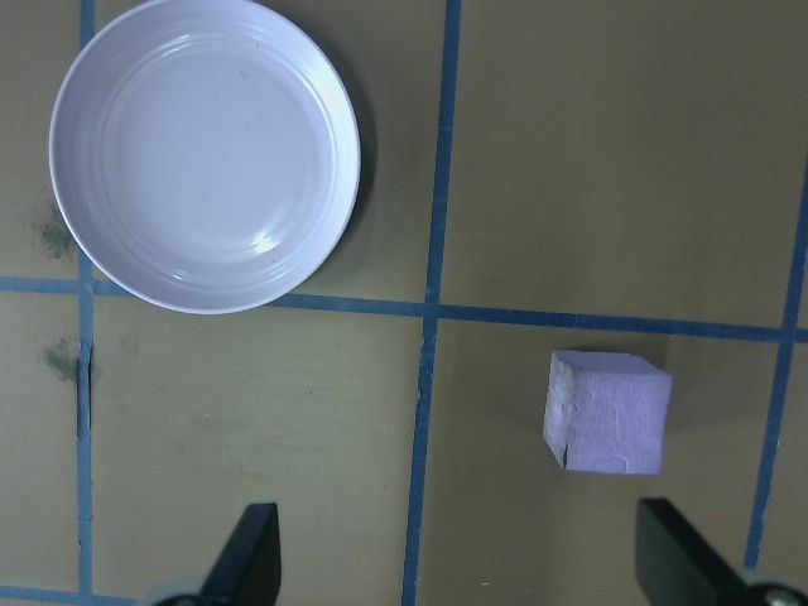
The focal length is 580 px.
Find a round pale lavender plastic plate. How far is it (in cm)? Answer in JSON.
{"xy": [203, 150], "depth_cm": 38.7}
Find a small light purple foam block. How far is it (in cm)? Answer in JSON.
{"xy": [607, 398], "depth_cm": 34.2}
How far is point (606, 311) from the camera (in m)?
0.393
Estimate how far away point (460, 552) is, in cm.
41.8
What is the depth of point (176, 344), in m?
0.406
